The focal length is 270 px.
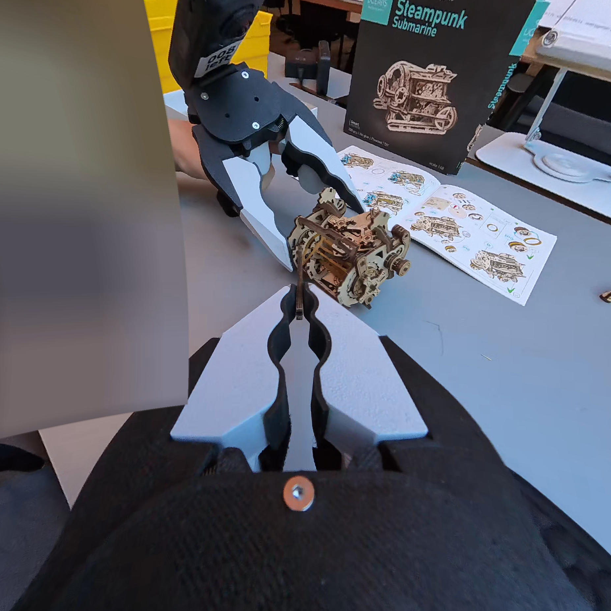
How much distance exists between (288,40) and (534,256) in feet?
10.594

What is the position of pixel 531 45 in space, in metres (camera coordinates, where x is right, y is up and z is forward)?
(0.273, 0.313, 0.326)

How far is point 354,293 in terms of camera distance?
200mm

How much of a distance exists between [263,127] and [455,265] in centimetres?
22.6

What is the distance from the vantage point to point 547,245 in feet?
1.027

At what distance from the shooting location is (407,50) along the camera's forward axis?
33.5cm

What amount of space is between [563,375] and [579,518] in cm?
10.1

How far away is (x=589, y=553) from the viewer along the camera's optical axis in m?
0.137

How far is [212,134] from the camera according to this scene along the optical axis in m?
0.208

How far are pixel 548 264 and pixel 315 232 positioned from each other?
10.64 inches

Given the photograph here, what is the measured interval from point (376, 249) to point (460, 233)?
0.178 m

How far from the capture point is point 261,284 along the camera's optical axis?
24.9cm

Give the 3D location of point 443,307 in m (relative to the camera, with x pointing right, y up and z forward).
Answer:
(0.129, -0.002, 0.248)

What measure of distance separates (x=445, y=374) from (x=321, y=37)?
106.60 inches

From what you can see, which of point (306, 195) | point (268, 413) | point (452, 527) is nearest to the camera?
point (452, 527)

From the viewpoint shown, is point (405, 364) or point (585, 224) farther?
point (585, 224)

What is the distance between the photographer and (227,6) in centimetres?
14.2

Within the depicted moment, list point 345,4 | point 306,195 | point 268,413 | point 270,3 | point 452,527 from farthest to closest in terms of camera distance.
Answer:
point 270,3, point 345,4, point 306,195, point 268,413, point 452,527

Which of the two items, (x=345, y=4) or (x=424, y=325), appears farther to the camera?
(x=345, y=4)

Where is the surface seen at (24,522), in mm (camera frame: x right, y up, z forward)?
(-152, -117, 140)

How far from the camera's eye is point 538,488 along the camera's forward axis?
0.168 m

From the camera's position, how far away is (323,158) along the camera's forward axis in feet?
0.787
